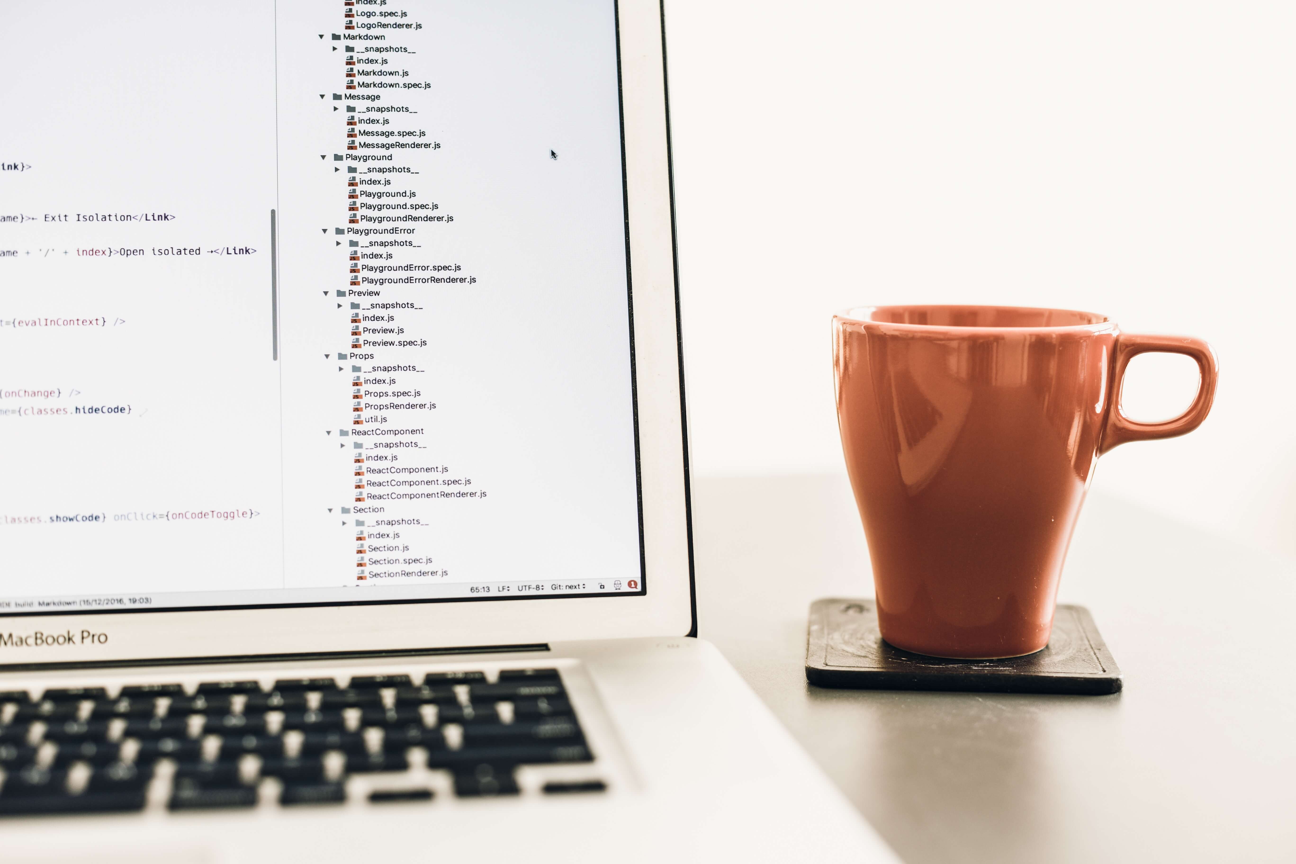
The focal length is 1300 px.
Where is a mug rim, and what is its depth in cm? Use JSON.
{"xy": [872, 321], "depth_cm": 40.7}
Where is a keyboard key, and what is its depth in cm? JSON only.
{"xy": [510, 755], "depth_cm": 32.6}
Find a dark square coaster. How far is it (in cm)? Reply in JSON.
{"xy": [897, 668], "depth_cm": 40.9}
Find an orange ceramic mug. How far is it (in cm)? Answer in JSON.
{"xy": [981, 459], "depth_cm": 39.3}
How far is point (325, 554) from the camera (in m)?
0.397
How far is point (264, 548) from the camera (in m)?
0.396
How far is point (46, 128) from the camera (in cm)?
39.9
